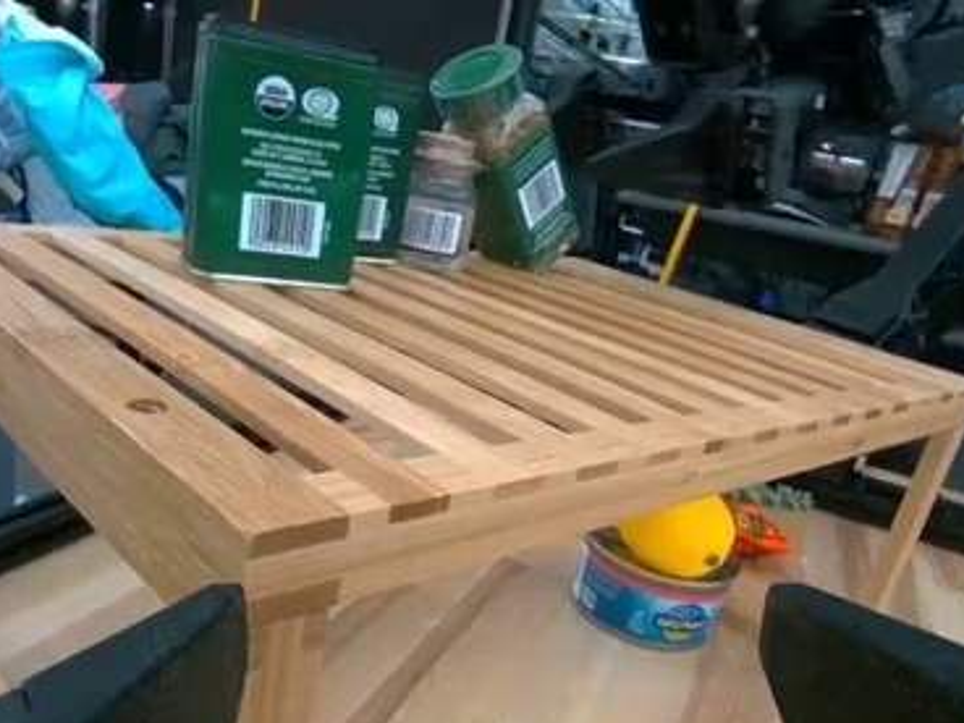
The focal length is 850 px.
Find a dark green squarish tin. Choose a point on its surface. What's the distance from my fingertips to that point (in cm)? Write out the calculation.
Where the fingertips would meet: at (493, 629), depth: about 11.0 cm
Dark green squarish tin: at (284, 87), depth: about 28.1 cm
Ahead = object depth - fingertip depth = 28.1 - 11.0 = 17.1 cm
Right of the fingertips: about -5.4 cm
Down from the fingertips: about -15.0 cm
Distance = sqrt(ahead^2 + right^2 + down^2) = sqrt(17.1^2 + (-5.4)^2 + (-15.0)^2) = 23.4 cm
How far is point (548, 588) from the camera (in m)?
0.481
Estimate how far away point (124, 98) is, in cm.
129.1
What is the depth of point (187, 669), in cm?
8.5
